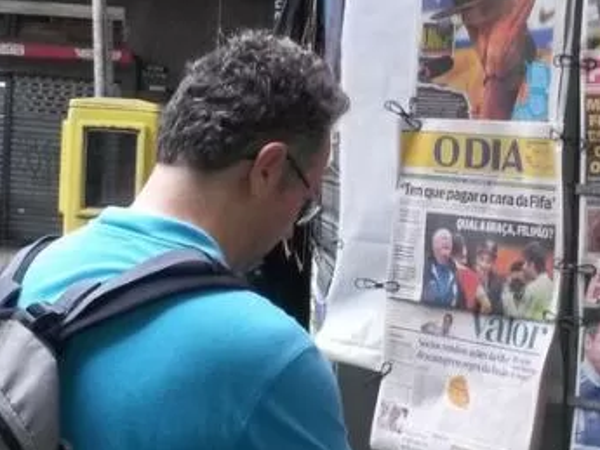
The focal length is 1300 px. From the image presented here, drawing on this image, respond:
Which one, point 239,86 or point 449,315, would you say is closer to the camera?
point 239,86

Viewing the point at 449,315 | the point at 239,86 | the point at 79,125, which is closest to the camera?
the point at 239,86

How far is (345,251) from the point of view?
2503 mm

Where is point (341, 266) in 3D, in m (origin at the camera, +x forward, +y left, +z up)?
(2.51, -0.08, -0.08)

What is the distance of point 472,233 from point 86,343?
2.60ft

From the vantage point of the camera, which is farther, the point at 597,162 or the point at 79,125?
the point at 79,125

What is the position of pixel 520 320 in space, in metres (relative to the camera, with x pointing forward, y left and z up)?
(2.15, -0.37, -0.16)

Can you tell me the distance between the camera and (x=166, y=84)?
23048 millimetres

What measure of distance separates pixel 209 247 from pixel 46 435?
0.37 m

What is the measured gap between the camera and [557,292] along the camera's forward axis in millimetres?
2113

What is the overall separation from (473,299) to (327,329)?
0.39 meters

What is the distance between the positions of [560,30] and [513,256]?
0.38 metres

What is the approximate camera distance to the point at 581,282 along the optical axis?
2.09 metres

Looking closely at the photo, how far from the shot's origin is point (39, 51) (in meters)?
21.9

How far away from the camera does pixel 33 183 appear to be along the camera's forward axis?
897 inches

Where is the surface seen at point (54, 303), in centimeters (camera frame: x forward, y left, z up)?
(176, 32, -10)

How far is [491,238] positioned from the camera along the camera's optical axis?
7.27 feet

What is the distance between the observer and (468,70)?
2.26 m

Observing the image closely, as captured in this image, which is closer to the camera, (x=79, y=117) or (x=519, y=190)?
(x=519, y=190)

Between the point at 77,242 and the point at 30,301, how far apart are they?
0.42ft

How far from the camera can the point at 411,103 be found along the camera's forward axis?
7.63ft

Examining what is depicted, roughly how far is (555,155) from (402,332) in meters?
0.44

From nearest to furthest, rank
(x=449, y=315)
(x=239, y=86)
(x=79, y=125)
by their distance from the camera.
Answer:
(x=239, y=86), (x=449, y=315), (x=79, y=125)
